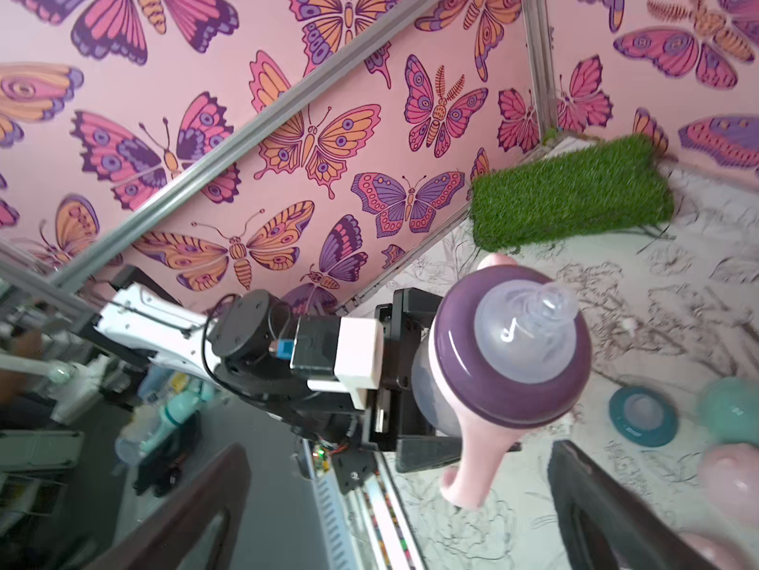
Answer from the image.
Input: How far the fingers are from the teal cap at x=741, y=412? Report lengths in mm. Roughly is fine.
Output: 445 millimeters
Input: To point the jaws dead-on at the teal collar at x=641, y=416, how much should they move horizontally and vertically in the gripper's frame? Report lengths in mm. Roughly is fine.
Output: right 293 millimeters / down 221 millimeters
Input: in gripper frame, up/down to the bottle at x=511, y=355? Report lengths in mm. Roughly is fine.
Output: up 11 millimeters
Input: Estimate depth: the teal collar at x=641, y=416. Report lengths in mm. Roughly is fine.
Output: 385 millimeters
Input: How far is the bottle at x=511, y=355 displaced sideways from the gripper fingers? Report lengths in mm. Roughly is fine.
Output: right 42 millimeters
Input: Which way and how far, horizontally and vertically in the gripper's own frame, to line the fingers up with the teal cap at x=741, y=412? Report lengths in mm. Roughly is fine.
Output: right 363 millimeters / down 180 millimeters
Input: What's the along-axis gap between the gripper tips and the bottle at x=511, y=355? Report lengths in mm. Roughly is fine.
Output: 33 millimeters
